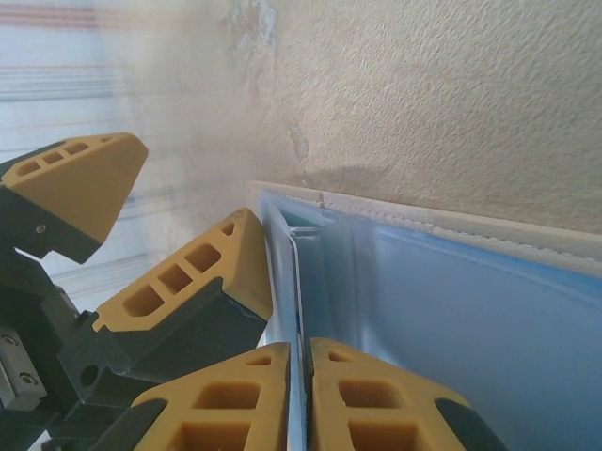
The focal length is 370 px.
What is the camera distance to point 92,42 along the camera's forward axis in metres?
0.60

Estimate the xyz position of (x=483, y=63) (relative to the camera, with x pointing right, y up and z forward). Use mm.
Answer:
(32, 28, 64)

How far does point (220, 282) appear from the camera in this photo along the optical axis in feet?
0.38

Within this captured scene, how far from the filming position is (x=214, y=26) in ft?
0.54

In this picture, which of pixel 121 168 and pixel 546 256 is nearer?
pixel 546 256

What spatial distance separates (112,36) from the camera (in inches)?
17.30

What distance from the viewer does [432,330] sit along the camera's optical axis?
86 millimetres

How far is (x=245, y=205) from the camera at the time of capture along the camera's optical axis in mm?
179

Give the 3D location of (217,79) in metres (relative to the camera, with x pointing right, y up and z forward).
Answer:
(-0.038, 0.068, 0.175)

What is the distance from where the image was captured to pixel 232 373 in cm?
7.3

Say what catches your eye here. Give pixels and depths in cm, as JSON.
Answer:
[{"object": "credit card", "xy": [298, 282], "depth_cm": 11.4}]

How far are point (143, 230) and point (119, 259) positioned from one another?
9.8 centimetres

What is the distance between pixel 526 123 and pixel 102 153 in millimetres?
190

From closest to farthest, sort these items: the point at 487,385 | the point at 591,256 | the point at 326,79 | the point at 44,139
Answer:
the point at 591,256, the point at 487,385, the point at 326,79, the point at 44,139

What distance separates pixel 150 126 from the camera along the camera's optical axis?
35.0 centimetres

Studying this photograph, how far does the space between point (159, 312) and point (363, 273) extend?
0.200 ft

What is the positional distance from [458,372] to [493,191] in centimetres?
4.1

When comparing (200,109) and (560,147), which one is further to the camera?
(200,109)
